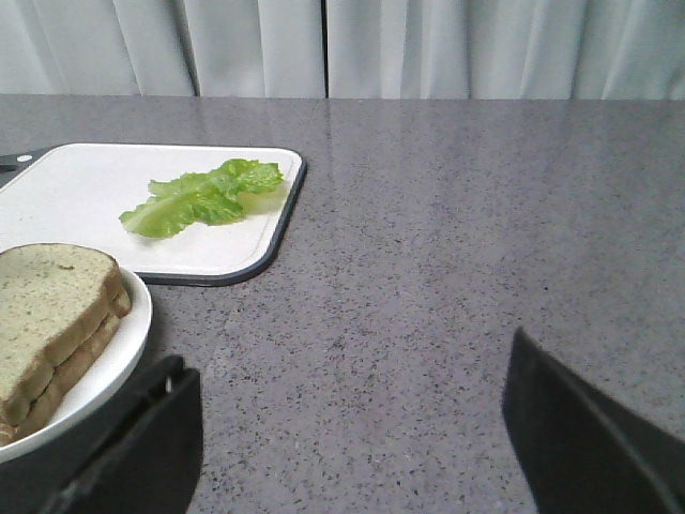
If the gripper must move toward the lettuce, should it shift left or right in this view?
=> left
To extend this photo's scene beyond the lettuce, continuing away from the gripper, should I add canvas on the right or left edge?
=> left
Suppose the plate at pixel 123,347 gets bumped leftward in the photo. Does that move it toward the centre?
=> no
